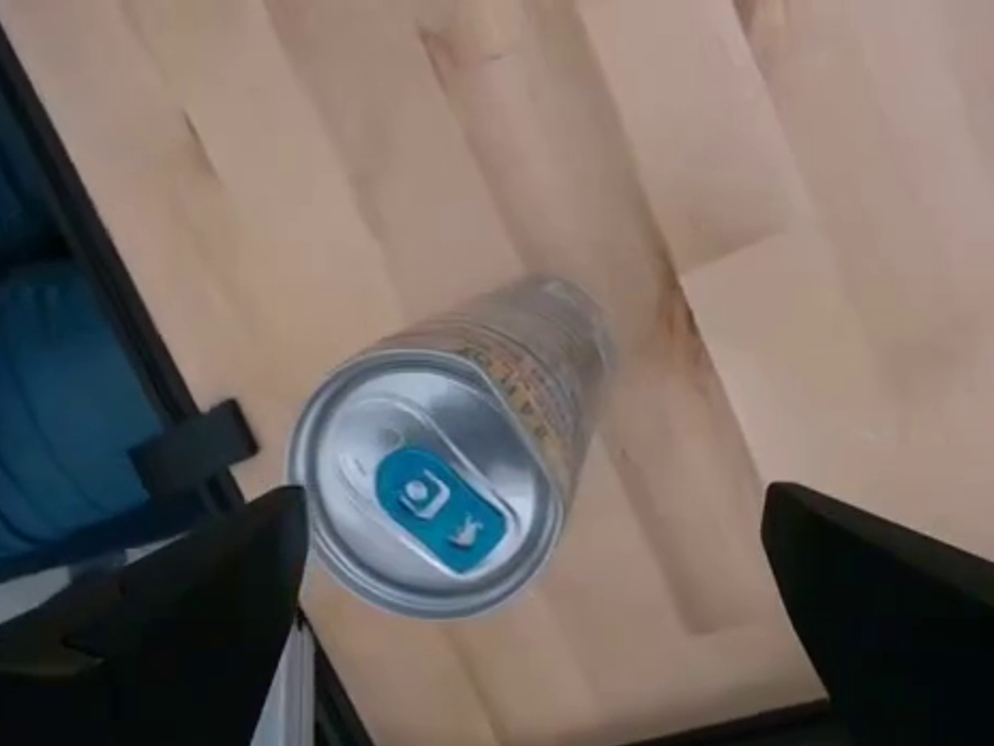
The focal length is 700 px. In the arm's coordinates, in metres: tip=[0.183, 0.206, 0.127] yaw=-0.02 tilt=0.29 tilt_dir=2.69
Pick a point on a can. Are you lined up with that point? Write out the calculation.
Can: at (444, 429)
Going straight down, the gripper lands at: (557, 486)
Error right in the picture ≈ -0.019 m
Error up in the picture ≈ 0.010 m
Picture right, in the arm's axes = (cos(yaw), sin(yaw)) = (cos(-0.02), sin(-0.02)) = (1.000, -0.020)
Picture up, in the arm's axes = (-sin(yaw), cos(yaw)) = (0.020, 1.000)
Move = error right × picture right + error up × picture up = -0.019 × (1.000, -0.020) + 0.010 × (0.020, 1.000) = (-0.019, 0.010) m
Goal = tip + move = (0.183, 0.206) + (-0.019, 0.010) = (0.164, 0.216) m
Distance to move = √((-0.019)² + 0.010²) = 0.021 m
Lined up (within 0.02 m)? 0.021 ≥ 0.02, so no
